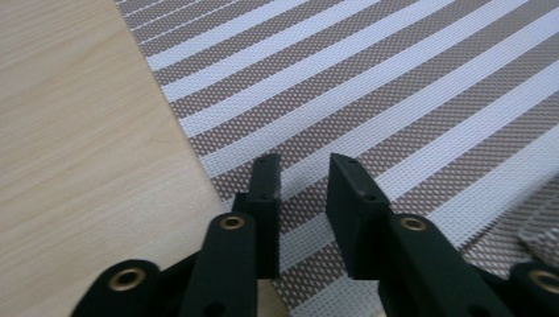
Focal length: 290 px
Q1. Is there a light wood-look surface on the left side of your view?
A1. Yes, there is.

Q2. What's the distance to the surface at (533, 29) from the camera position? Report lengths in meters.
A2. About 0.147 m

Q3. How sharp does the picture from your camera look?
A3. It looks slightly soft and grainy, but the main details are still clear.

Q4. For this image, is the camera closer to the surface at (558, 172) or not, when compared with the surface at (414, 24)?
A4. Yes

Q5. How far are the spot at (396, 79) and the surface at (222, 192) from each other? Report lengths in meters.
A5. About 0.097 m

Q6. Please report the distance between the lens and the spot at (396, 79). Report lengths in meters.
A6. About 0.137 m

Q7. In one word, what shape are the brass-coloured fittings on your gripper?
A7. Round

